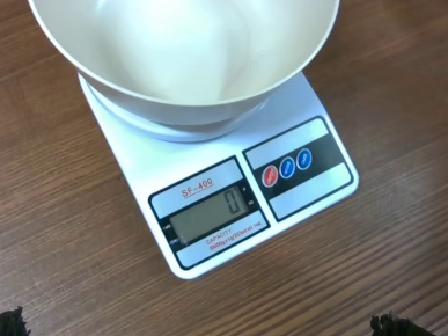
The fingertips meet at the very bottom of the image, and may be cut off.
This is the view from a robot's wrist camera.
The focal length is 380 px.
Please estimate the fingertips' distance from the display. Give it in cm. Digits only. 16.3
